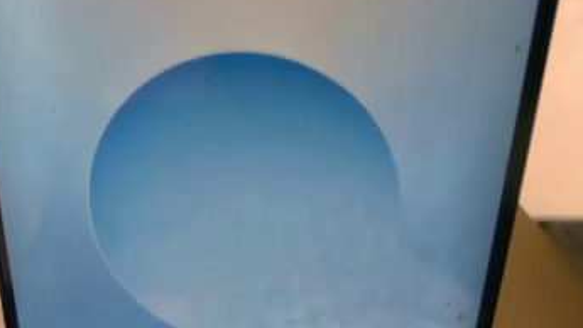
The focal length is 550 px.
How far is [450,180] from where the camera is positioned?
74 mm

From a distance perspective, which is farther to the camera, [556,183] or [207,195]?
[556,183]

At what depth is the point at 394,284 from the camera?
0.259 ft

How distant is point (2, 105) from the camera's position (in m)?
0.066

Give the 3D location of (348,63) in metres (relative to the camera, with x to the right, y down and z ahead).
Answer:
(0.007, -0.012, 0.068)

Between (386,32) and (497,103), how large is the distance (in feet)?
0.056

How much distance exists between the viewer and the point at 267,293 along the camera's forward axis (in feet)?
0.256

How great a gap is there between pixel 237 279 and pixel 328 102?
0.028m

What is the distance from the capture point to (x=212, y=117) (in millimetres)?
69

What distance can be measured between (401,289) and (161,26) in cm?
4.9

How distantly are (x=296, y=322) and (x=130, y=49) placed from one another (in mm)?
44

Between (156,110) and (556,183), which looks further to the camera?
(556,183)

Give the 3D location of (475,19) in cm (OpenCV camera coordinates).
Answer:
(2.2, -1.7, 6.7)

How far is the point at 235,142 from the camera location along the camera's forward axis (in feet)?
0.231

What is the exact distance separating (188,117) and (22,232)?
0.093ft

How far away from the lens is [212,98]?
0.224 feet

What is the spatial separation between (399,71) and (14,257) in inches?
2.26

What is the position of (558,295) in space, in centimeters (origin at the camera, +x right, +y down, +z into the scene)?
(42.2, 20.9, 89.9)

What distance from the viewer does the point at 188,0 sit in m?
0.064

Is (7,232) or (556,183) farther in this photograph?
(556,183)

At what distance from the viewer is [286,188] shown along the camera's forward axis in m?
0.073
